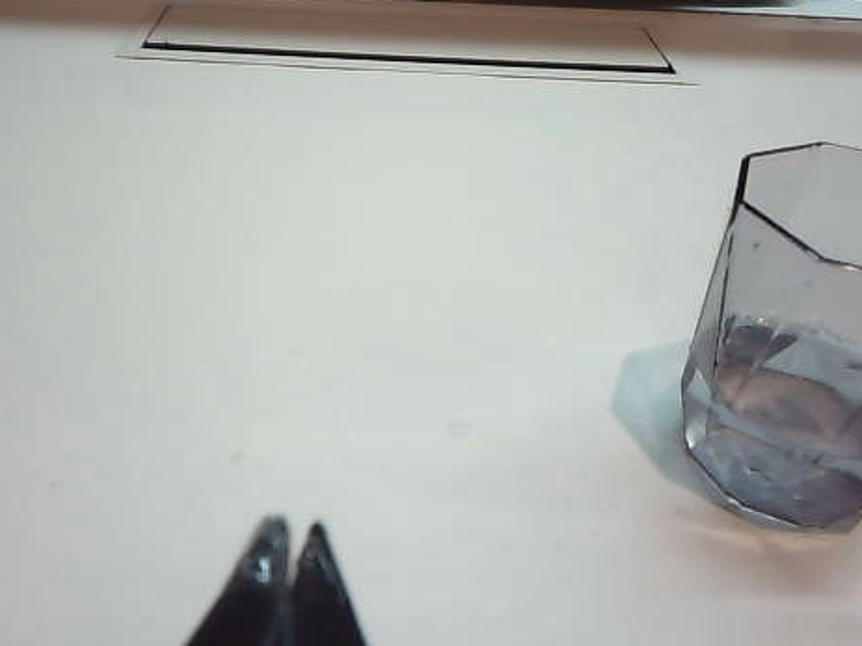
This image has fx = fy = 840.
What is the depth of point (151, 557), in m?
0.255
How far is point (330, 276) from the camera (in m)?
0.380
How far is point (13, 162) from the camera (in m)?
0.454
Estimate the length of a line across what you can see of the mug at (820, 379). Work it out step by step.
Real size ≈ 12.2 cm
Edge pixels: (820, 144), (820, 527)
Apparent size = 527 − 144 = 383 px
